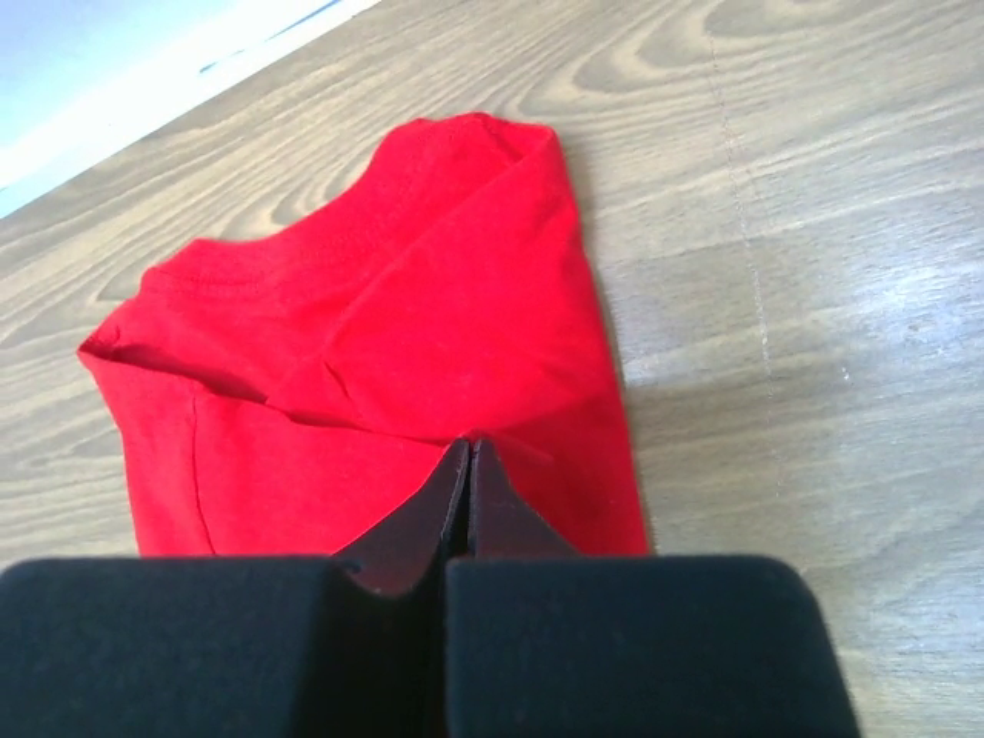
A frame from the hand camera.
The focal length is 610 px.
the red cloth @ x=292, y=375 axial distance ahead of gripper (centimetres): 7.5
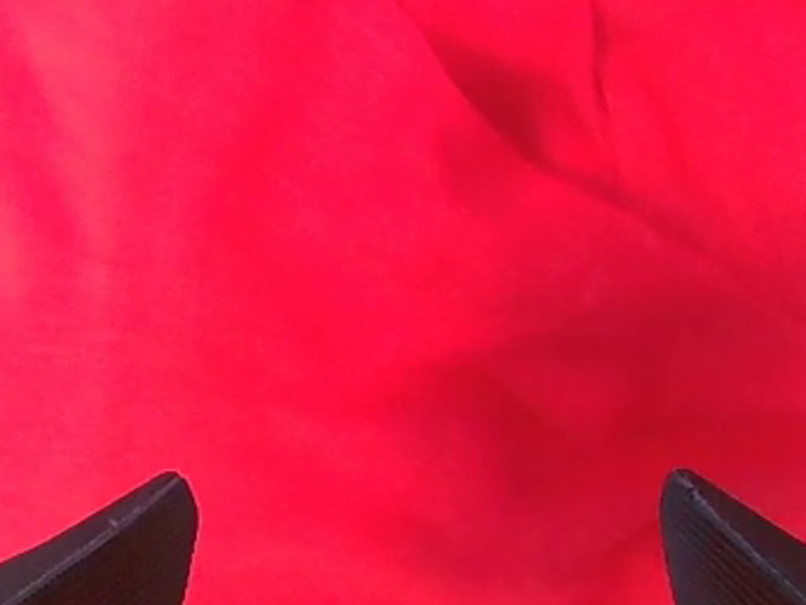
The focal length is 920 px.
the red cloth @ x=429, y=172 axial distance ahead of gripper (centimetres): 7.7
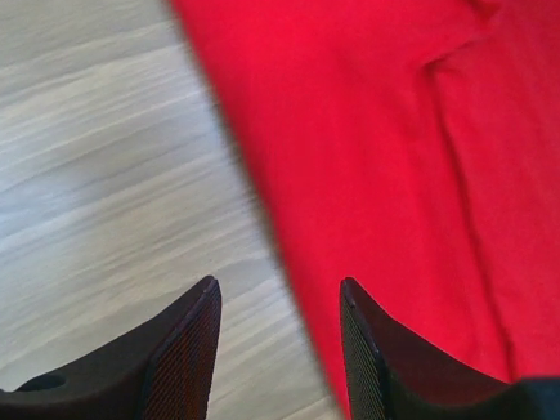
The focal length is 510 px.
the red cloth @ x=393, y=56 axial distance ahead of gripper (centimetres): 16.3
